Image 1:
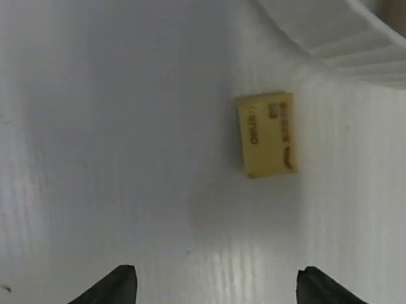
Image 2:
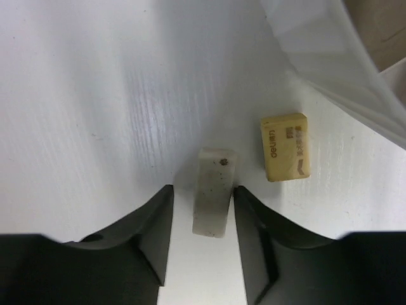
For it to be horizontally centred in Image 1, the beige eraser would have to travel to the left.
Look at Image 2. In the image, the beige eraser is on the right.
